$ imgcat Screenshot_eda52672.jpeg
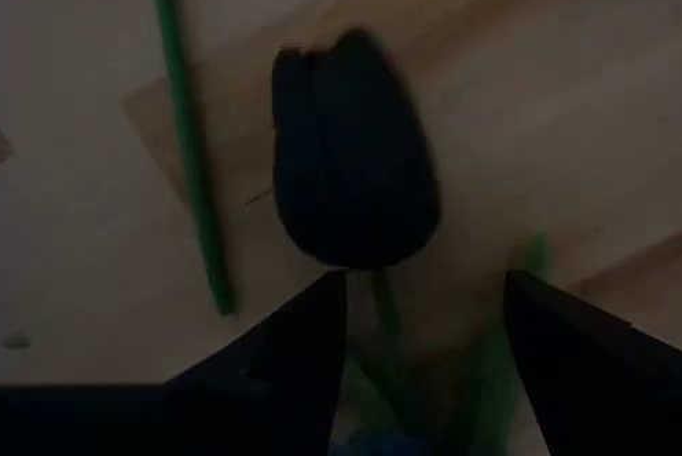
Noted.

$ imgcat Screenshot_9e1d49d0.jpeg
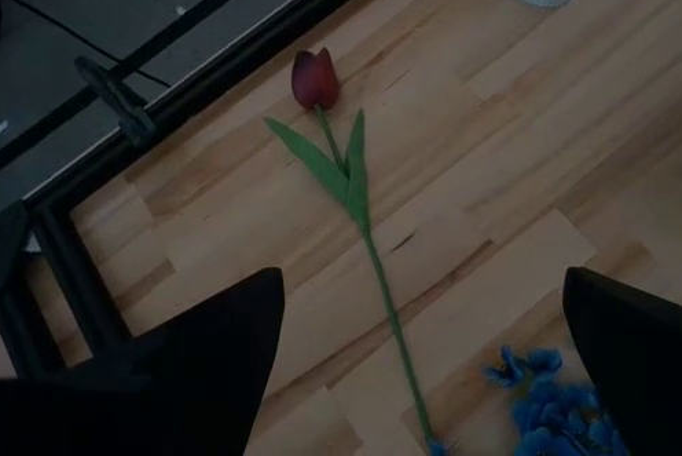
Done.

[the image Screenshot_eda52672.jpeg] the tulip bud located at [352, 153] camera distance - 10 centimeters.
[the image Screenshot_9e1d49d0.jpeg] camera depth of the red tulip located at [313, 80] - 34 centimeters.
